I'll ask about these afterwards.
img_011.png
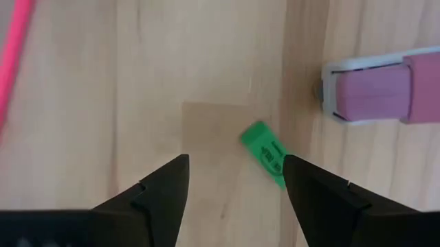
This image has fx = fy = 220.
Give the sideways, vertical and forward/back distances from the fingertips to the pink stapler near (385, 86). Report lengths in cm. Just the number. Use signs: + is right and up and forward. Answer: (7.1, 3.5, 1.2)
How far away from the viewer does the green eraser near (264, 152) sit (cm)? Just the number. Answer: 15.6
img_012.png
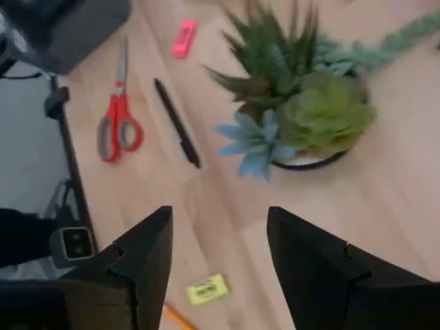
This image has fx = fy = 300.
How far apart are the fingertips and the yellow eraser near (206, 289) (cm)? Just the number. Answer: 23.8
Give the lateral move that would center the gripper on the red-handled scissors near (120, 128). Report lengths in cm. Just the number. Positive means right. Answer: -11.7
